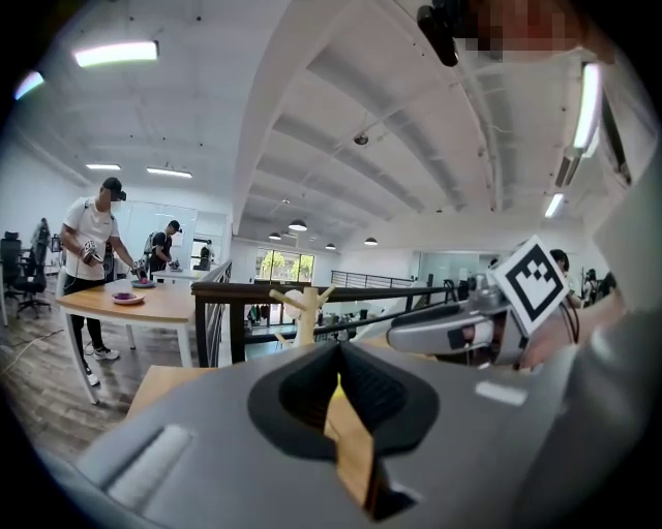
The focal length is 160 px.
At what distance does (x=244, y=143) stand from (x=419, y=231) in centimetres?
598.0

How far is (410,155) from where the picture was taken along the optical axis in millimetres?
2895

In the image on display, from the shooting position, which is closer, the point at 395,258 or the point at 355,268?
the point at 395,258

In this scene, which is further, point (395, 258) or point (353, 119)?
point (395, 258)

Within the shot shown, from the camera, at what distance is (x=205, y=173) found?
11.627ft

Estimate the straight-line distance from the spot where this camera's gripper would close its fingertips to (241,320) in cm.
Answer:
64.9

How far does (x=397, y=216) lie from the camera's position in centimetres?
606.9

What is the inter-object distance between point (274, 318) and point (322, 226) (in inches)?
225.14

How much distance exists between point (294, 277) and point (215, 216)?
3.80 m

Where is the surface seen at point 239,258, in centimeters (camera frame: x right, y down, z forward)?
(-404.8, -19.6, 594.3)

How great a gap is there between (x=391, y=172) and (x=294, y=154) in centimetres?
253.9

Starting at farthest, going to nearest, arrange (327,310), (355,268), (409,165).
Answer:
1. (327,310)
2. (355,268)
3. (409,165)

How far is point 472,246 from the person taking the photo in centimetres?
423.1

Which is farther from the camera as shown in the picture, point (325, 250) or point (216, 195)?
point (325, 250)

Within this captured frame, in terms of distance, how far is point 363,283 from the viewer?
6.53 metres

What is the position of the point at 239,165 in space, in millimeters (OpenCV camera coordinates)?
(-1108, -1127, 1453)

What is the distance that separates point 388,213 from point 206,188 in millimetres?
6756

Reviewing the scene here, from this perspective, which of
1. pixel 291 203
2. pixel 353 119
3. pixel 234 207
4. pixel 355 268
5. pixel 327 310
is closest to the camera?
pixel 353 119

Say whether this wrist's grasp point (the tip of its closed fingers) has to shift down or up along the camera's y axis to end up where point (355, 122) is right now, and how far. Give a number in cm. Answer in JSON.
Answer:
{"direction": "up", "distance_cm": 265.1}

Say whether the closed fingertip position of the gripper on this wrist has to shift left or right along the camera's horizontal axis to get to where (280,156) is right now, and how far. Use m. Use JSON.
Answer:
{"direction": "left", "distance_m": 1.394}

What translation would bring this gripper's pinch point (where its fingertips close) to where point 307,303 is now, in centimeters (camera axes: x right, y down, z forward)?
(-5.0, 0.6, 11.7)

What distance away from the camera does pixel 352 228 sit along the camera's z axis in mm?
7171

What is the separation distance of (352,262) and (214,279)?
252.36 inches

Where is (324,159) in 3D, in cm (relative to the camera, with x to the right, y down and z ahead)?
(-28.8, -258.4, 344.5)

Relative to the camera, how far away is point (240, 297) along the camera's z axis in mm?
566

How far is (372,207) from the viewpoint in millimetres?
5768

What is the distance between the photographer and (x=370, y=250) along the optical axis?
21.741ft
